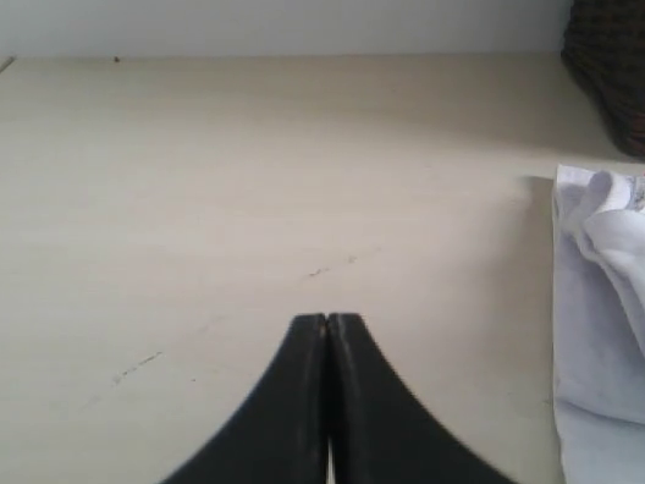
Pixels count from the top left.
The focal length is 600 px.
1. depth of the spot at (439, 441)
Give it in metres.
0.075 metres
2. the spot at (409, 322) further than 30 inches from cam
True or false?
false
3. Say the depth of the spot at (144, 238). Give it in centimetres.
41.9 centimetres
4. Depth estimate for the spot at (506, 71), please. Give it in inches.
24.2 inches
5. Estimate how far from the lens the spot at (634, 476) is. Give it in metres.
0.273 metres
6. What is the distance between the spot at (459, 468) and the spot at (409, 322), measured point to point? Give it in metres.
0.286 metres
